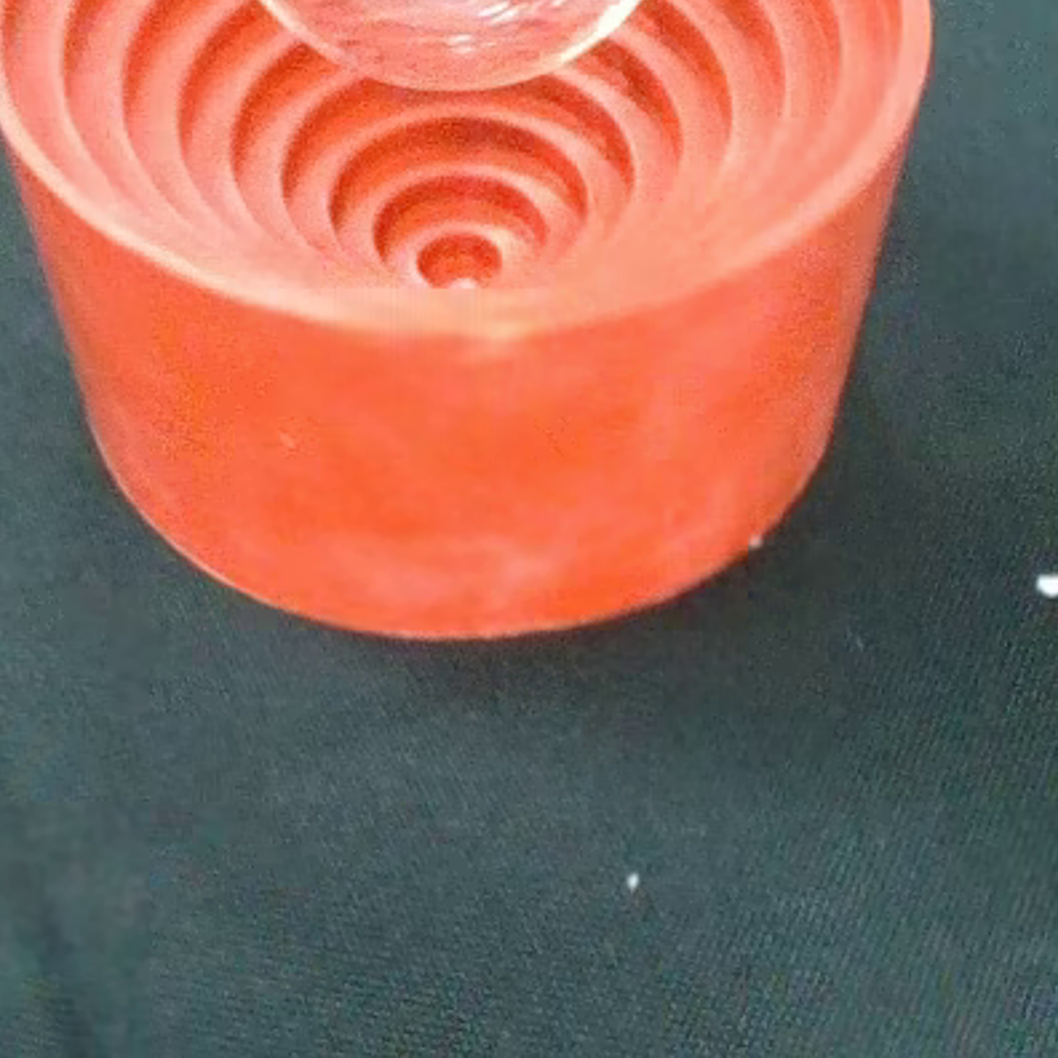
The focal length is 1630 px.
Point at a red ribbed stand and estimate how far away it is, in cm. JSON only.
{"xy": [466, 308], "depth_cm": 13.7}
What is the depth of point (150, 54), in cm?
17.4
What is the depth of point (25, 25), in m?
0.16
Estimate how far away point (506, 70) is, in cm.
16.0
